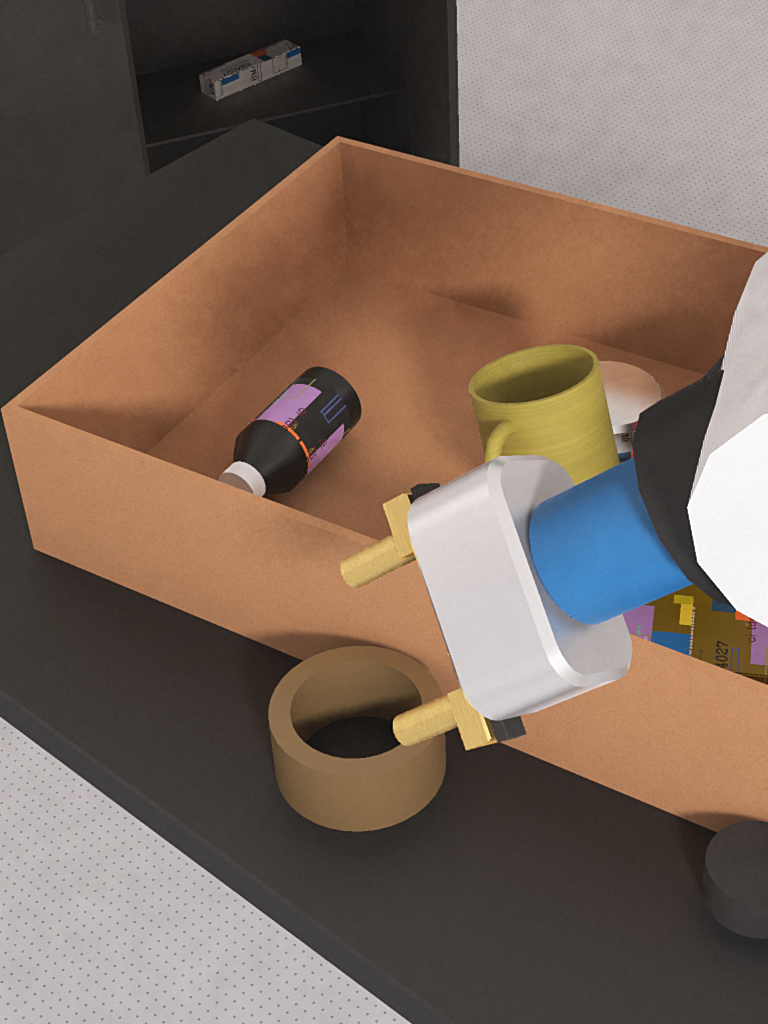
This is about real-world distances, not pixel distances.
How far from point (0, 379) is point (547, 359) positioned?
1.456ft

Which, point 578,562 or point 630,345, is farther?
point 630,345

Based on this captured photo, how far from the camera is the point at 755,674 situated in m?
1.037

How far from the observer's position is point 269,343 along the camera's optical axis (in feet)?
4.402

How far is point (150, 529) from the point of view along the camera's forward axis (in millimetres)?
1086

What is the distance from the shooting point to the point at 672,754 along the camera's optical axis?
0.945 m

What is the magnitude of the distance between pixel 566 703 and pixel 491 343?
1.418 ft

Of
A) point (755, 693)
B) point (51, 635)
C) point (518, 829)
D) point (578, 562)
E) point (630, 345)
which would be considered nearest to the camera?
point (578, 562)

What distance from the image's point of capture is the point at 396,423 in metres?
1.257

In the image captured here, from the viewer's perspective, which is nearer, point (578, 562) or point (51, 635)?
point (578, 562)

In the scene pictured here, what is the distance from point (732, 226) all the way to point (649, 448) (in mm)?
2622

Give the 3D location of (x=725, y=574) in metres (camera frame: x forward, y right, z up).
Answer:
(0.574, 0.114, -0.021)

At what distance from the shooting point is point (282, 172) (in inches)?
61.03

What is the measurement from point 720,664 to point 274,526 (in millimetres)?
284

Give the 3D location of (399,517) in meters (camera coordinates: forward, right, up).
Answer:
(0.707, 0.006, -0.002)

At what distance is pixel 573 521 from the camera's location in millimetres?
637

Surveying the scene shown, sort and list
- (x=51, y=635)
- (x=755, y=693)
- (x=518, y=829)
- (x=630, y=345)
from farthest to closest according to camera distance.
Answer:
(x=630, y=345) → (x=51, y=635) → (x=518, y=829) → (x=755, y=693)

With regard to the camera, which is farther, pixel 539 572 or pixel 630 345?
pixel 630 345

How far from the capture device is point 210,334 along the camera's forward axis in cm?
126.7

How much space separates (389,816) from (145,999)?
1.071 metres

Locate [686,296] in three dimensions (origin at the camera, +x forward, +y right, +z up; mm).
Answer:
(1252, 220, 157)

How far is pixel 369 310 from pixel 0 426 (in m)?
0.304

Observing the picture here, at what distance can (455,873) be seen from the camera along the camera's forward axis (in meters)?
0.951
